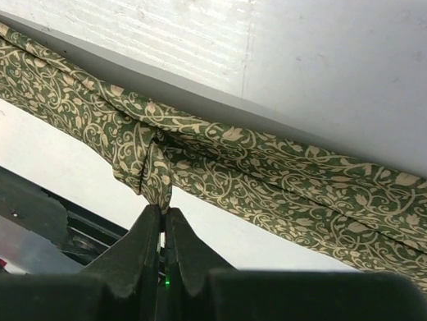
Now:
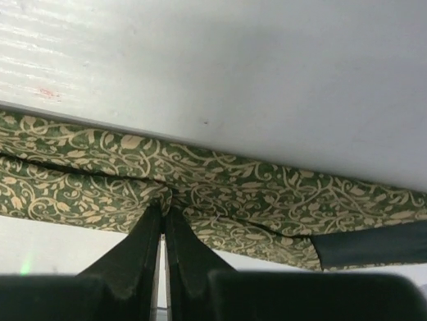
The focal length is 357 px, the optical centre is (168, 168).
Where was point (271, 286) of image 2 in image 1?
on the gripper
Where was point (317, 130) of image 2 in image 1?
out of view
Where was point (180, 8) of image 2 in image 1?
out of view
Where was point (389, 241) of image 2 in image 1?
out of view
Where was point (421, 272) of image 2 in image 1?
out of view
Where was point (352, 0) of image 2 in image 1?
out of view
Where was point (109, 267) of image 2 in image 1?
on the gripper
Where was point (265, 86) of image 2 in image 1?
out of view
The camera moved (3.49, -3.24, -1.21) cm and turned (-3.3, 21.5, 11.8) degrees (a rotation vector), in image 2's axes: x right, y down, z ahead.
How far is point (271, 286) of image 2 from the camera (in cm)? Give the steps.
In image 1: it moves with the camera, so can't triangulate
Depth ≈ 3.2 cm
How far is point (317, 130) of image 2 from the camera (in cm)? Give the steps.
In image 1: out of view, so can't triangulate
Depth ≈ 10.4 cm
